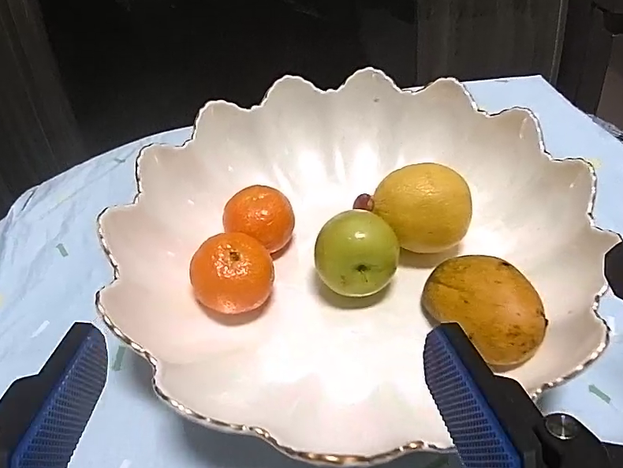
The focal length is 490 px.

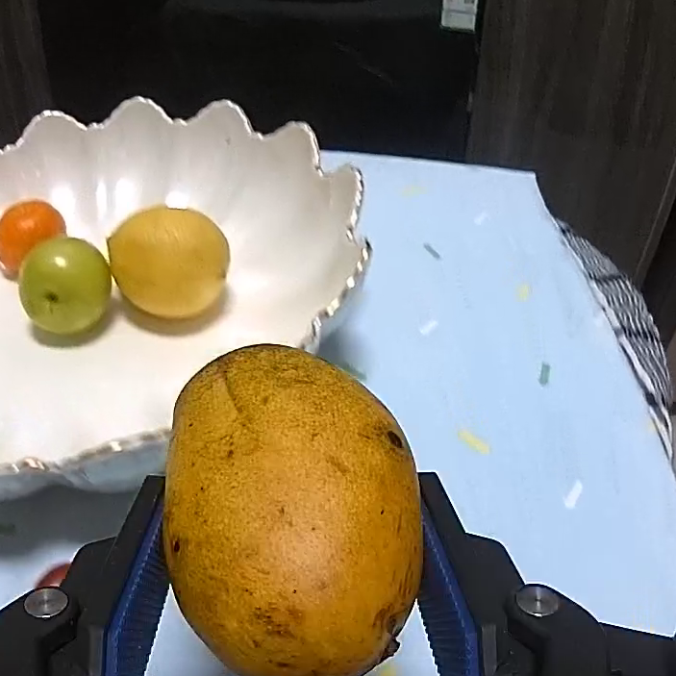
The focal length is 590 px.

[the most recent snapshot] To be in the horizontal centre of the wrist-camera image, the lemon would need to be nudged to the right.
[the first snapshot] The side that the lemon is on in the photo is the right.
